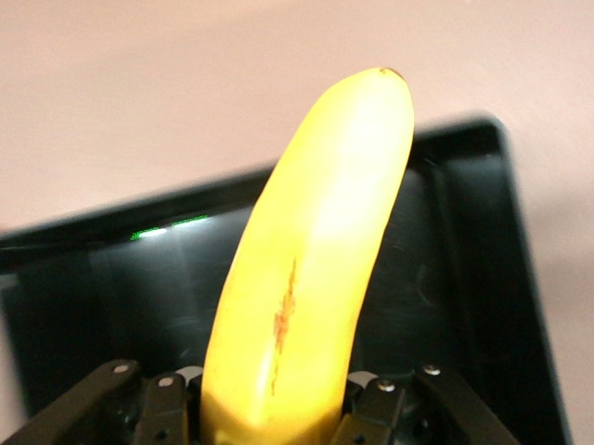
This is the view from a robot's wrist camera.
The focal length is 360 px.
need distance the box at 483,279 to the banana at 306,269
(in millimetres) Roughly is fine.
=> The real-world distance between the box at 483,279 and the banana at 306,269 is approximately 206 millimetres.
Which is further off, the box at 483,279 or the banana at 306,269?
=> Between the box at 483,279 and the banana at 306,269, the more distant from the lens is the box.
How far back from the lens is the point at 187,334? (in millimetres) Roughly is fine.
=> The camera sees the point at 187,334 at a depth of 314 millimetres.
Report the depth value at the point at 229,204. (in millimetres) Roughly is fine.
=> The camera sees the point at 229,204 at a depth of 299 millimetres.
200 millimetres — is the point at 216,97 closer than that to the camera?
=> No
